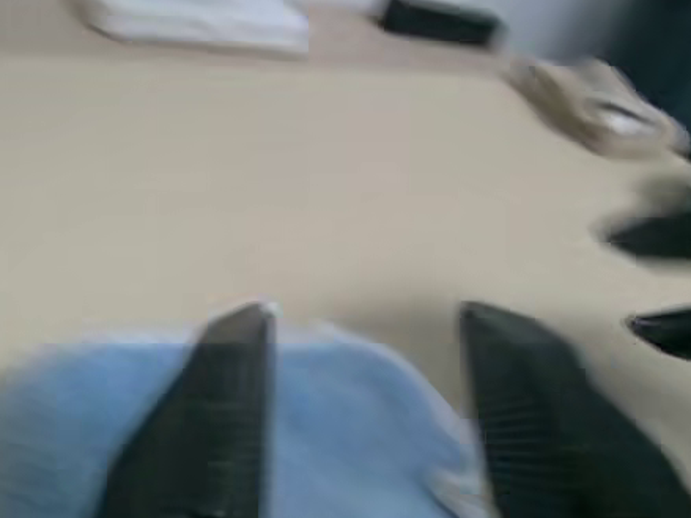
In camera coordinates, the spot at pixel [414, 30] has a depth of 29.8 inches.
The z-distance from the camera to the spot at pixel [587, 140] is 24.5 inches.
Measured in 3D, the distance from the spot at pixel [310, 386] to the spot at pixel [381, 16] is 24.0 inches.
Relative to the camera, the spot at pixel [310, 386] sits at a depth of 9.3 inches.
